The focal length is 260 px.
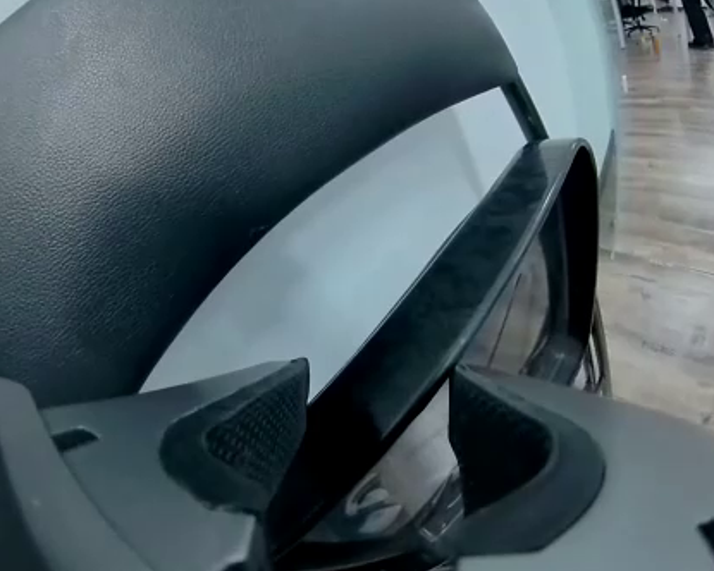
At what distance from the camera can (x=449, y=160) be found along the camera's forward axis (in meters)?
0.27

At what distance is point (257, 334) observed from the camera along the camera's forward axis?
213 mm

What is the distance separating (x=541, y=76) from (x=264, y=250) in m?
0.60

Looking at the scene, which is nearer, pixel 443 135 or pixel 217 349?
pixel 217 349

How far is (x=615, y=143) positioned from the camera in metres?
0.72

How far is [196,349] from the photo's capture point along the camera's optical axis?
190 millimetres

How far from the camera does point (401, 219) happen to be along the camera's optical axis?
26.0 centimetres

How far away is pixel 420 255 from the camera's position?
29.1 cm

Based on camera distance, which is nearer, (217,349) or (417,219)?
(217,349)

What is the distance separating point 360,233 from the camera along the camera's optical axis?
238 millimetres

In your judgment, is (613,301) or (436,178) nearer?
(436,178)

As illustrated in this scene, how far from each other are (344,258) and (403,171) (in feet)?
0.35

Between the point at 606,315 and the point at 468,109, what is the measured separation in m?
0.78

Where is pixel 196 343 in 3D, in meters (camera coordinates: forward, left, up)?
(0.189, 0.124, -0.047)

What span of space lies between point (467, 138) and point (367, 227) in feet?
0.62

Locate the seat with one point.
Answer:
(484, 253)

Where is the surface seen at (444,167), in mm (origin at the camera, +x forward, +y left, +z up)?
(271, -102, 136)

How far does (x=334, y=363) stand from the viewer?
0.883ft
